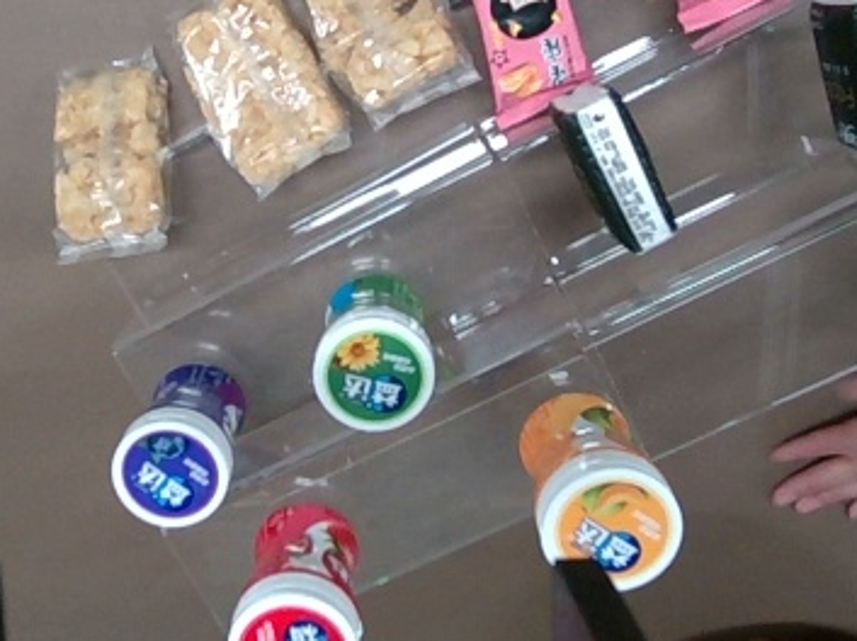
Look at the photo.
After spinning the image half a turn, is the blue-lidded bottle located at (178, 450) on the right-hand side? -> yes
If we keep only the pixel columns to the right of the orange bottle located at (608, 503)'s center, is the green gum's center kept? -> no
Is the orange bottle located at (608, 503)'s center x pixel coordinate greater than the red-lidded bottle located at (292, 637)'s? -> yes
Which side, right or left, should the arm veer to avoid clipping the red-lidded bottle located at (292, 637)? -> right
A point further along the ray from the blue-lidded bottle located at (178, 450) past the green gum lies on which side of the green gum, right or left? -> right
